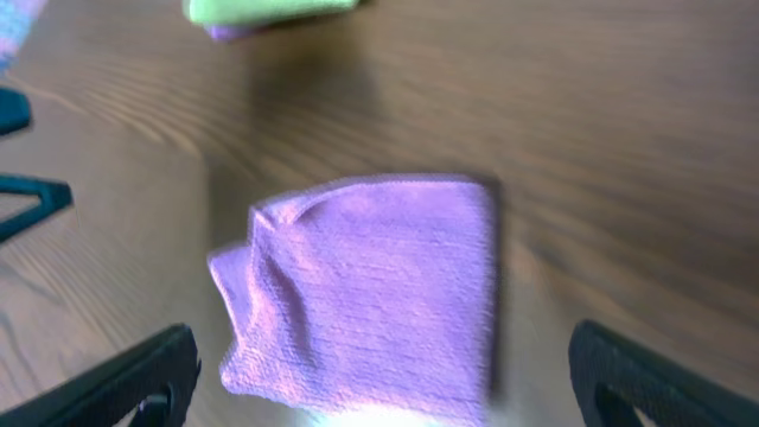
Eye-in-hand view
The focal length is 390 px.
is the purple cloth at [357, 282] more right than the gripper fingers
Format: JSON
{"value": false}

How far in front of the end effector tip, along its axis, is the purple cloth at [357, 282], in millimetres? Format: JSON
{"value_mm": 104}

